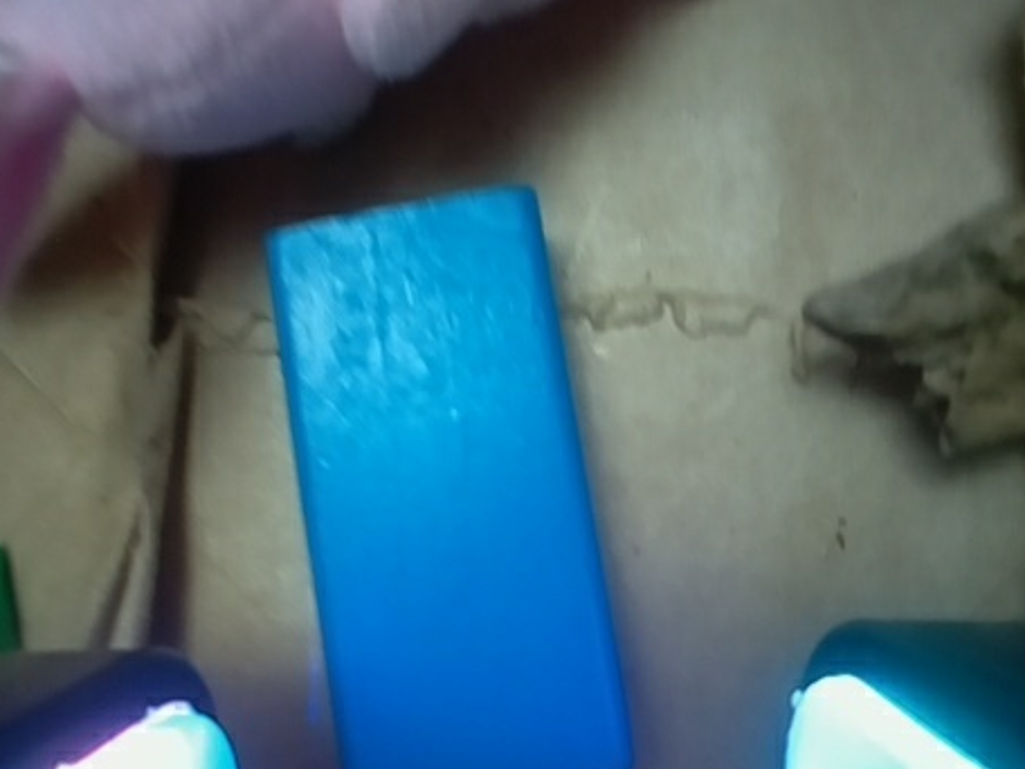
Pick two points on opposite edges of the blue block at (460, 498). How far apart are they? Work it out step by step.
Actual size ~ 2.9 cm
Edges: (306, 524), (585, 478)
Size in the image = sqrt((585 - 306)**2 + (524 - 478)**2) = 283 px
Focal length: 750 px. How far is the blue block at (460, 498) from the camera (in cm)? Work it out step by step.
Depth = focal length * actual size / size in the image = 750 * 2.9 / 283 = 7.7 cm
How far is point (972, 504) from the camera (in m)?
0.08
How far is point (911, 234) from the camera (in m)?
0.08
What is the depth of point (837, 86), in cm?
8.5
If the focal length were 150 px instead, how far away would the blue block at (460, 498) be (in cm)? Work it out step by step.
Depth = focal length * actual size / size in the image = 150 * 2.9 / 283 = 1.5 cm
